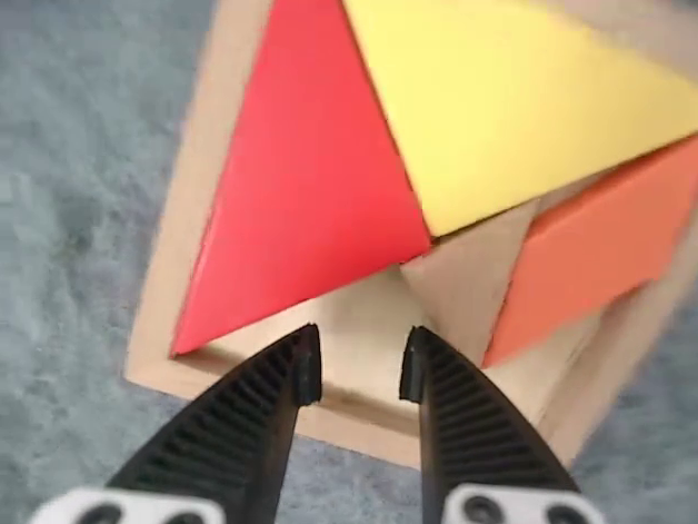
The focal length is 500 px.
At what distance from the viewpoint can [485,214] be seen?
0.11 meters

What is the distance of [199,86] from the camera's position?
0.10 meters

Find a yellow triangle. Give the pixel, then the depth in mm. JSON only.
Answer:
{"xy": [497, 96], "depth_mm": 103}

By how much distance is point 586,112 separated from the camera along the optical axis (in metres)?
0.10

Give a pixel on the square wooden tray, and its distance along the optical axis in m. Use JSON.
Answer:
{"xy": [179, 228], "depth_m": 0.114}

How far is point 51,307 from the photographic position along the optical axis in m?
0.13

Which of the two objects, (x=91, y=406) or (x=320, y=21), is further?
(x=91, y=406)

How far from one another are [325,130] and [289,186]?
14 millimetres

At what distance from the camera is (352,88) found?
0.10m

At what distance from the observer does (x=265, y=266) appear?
11.7 centimetres

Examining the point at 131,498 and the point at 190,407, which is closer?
the point at 131,498

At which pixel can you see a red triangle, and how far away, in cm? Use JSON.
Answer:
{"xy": [311, 185], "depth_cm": 11.0}

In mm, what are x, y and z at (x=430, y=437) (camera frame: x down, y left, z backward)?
(31, -15, -89)

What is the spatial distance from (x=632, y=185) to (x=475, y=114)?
0.128 ft

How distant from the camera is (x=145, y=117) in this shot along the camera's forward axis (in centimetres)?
11.4

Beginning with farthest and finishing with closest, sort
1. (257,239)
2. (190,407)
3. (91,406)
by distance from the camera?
(91,406), (257,239), (190,407)

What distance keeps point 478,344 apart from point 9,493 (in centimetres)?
14.5

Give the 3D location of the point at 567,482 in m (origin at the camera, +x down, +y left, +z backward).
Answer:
(0.035, -0.034, -0.078)

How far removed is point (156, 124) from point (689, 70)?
0.376 ft

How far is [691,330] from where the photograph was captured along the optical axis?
0.437 feet
